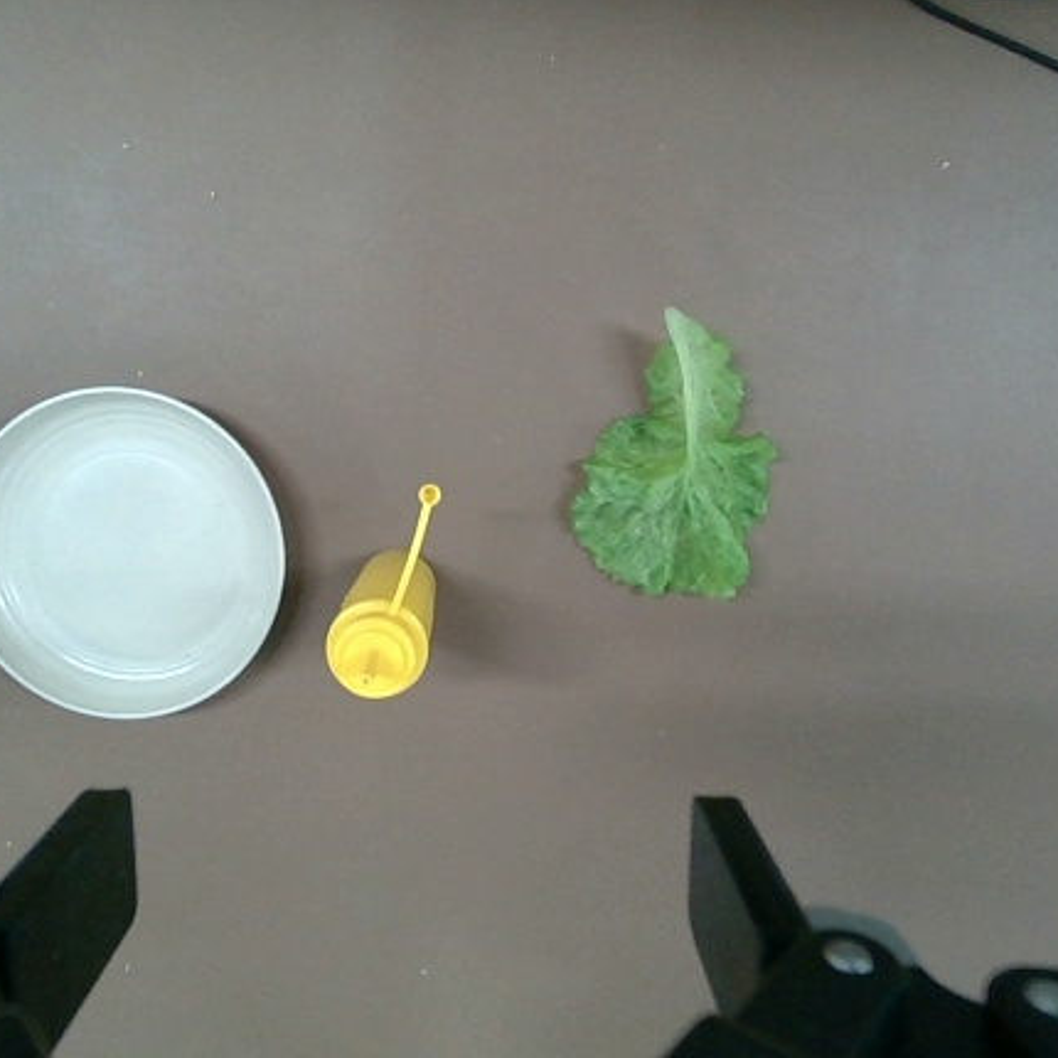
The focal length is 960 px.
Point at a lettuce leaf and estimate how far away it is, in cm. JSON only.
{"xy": [665, 510], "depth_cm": 55.9}
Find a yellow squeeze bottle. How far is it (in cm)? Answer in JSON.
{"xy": [375, 645], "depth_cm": 43.3}
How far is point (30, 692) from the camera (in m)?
0.594
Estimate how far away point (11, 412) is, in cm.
57.6
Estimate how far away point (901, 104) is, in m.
0.552
